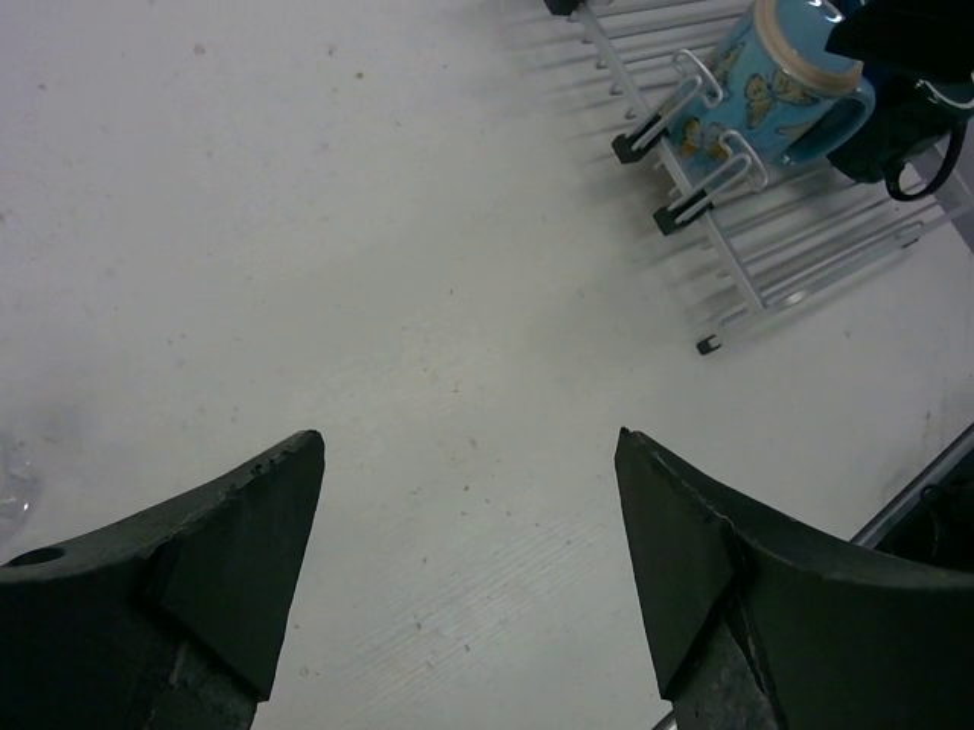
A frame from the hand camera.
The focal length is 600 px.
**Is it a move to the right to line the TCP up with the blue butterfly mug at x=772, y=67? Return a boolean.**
True

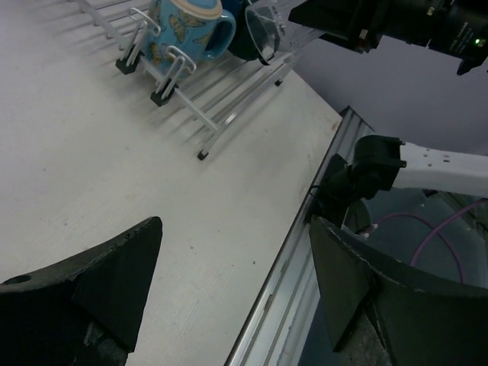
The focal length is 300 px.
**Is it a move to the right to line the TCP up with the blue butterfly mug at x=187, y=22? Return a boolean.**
False

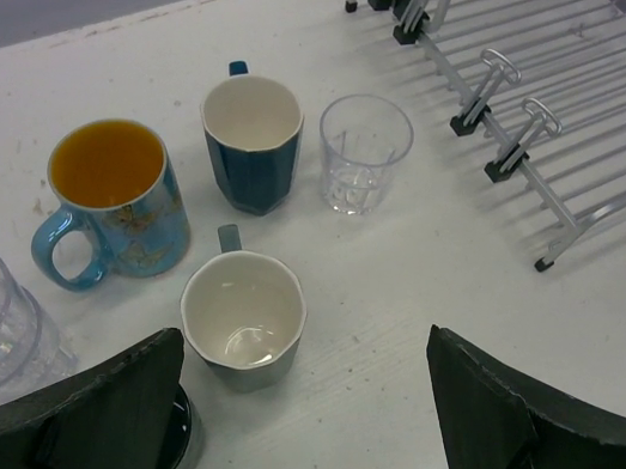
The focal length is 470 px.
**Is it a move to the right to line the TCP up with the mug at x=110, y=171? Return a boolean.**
False

